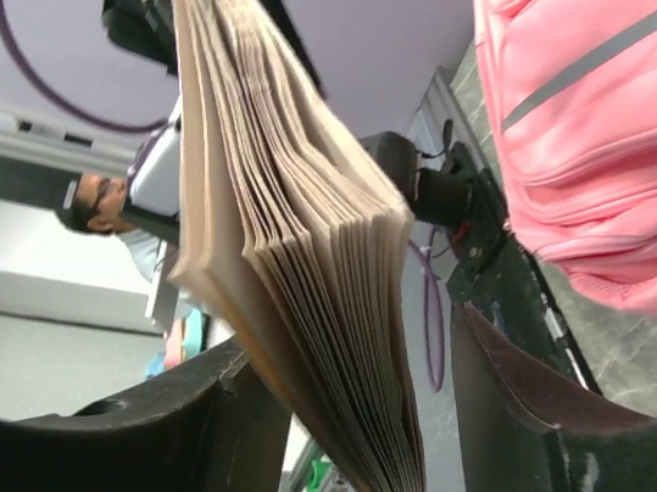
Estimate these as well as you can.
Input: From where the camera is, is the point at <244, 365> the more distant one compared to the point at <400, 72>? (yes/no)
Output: no
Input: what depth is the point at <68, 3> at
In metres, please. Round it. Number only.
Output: 0.73
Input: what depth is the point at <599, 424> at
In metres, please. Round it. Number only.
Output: 0.06
